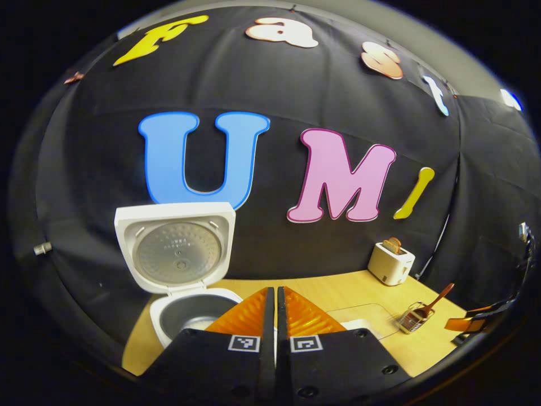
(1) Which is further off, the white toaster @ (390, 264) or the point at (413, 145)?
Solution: The white toaster @ (390, 264)
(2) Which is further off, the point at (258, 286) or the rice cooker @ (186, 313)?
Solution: The point at (258, 286)
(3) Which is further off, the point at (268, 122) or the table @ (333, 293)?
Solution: The table @ (333, 293)
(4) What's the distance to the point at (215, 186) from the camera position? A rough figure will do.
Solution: About 44 centimetres
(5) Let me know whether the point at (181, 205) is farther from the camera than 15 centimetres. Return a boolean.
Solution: True
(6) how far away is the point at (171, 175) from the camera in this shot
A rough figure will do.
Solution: About 40 centimetres
